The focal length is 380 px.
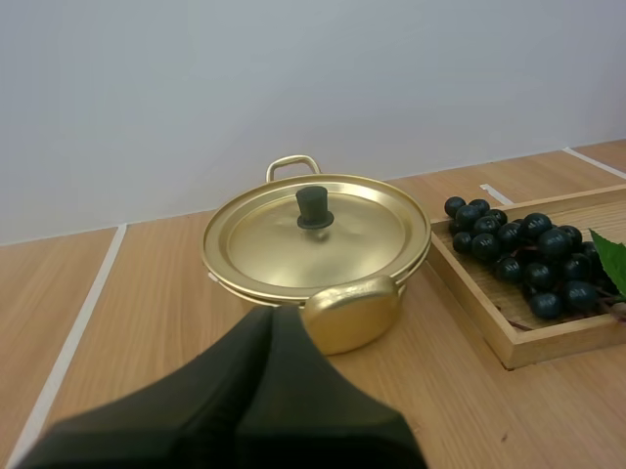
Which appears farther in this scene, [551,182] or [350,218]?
[551,182]

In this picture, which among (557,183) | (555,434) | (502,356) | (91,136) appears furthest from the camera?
(557,183)

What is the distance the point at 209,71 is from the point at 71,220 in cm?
24.9

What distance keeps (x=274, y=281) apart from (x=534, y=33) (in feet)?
1.466

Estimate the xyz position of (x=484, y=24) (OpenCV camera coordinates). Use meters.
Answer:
(0.190, -0.242, 0.436)

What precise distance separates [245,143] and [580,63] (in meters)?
0.441

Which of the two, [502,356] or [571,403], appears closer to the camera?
[571,403]

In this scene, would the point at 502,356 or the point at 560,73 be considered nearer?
the point at 502,356

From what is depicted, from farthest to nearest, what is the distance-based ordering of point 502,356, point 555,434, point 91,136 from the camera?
point 91,136 > point 502,356 > point 555,434

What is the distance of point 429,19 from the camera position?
1.377 ft

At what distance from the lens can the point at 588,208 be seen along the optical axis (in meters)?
0.391

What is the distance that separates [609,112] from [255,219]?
0.537 m

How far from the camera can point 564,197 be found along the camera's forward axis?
15.24 inches

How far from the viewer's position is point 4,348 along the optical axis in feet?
1.028

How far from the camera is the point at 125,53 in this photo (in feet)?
1.241

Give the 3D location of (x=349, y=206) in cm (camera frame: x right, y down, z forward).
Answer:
(2.5, -2.2, 31.6)

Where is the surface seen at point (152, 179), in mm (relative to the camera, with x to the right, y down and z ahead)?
(-201, -65, 453)

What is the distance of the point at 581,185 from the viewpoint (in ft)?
1.491

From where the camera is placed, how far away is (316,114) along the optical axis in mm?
451

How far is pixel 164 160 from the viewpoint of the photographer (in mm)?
444

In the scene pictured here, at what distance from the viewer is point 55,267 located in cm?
41.1

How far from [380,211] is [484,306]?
0.105m

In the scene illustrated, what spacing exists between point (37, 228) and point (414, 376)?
0.465 meters
